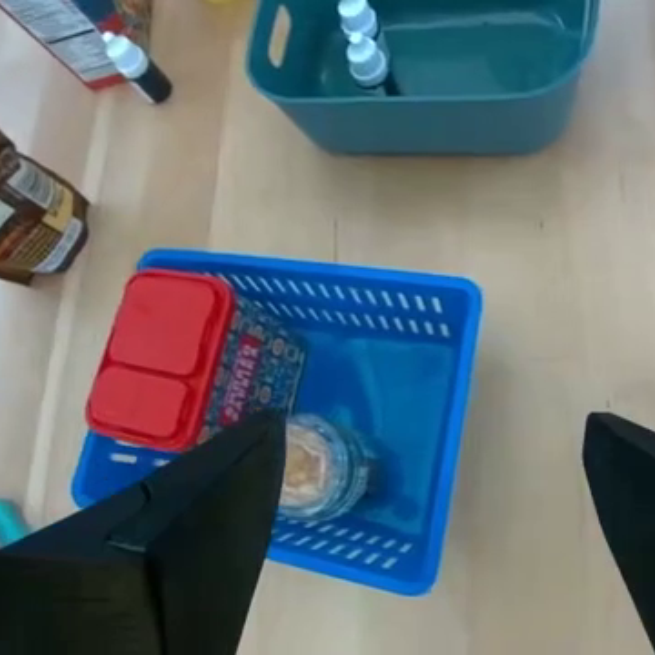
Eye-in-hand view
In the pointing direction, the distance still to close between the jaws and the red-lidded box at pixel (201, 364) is 97mm.
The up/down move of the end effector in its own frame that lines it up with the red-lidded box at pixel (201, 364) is 27mm down.
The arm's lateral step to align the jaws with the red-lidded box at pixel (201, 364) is 74mm to the left.
